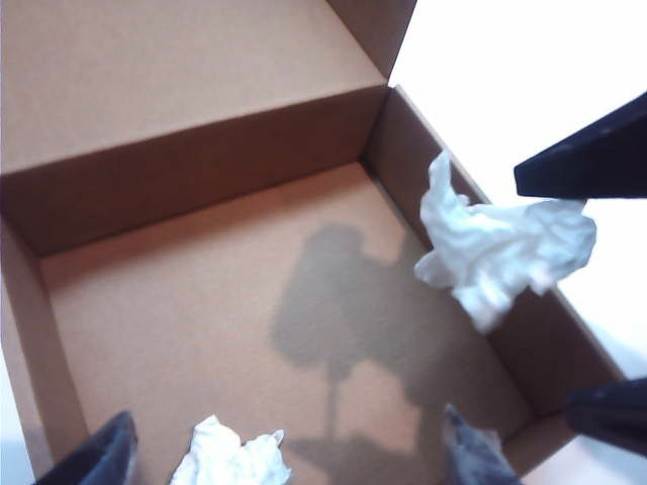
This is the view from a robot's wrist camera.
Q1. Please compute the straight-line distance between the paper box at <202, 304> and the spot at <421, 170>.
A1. I get 0.137 m.

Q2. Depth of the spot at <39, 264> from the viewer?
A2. Estimated at 0.223 m.

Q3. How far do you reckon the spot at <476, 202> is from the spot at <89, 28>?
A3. Roughly 0.208 m.

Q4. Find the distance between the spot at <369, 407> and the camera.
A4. Somewhere near 0.222 m.

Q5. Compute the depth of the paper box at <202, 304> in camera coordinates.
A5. The paper box at <202, 304> sits about 0.231 m away.

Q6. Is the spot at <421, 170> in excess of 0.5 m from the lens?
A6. No

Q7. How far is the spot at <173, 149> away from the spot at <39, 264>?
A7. They're about 0.088 m apart.

